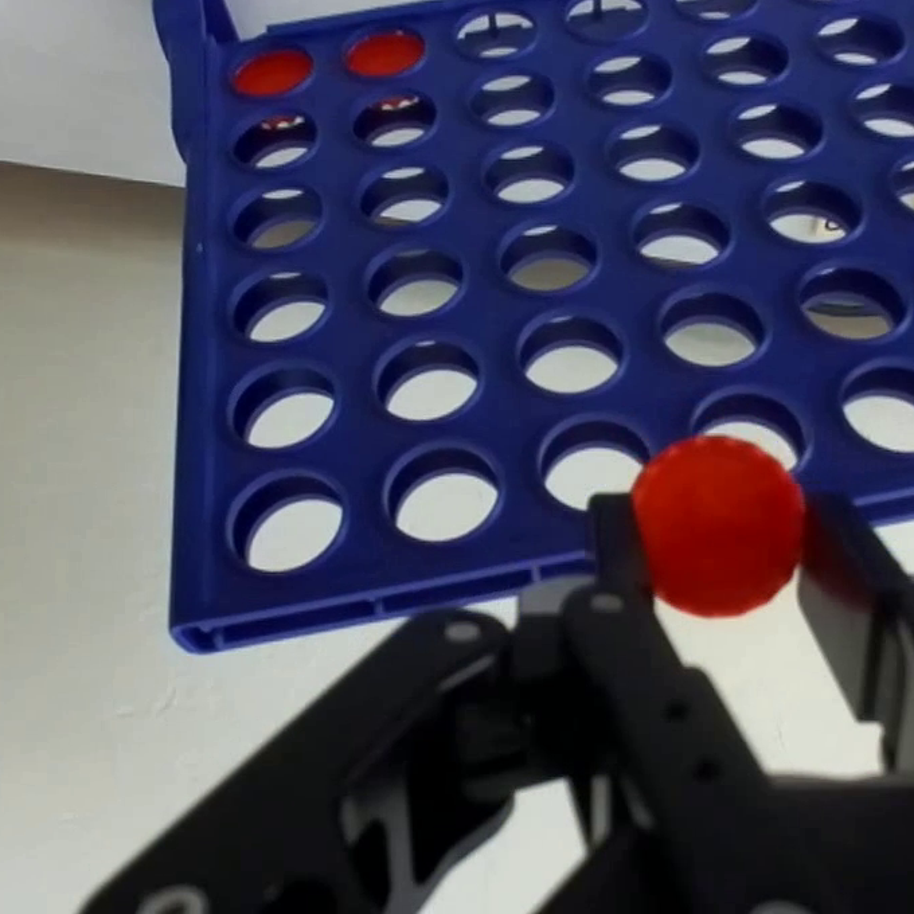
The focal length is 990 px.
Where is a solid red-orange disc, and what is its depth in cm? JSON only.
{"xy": [719, 526], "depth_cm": 16.0}
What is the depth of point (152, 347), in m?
0.42
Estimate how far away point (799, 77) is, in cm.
27.9
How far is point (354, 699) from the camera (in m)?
0.11
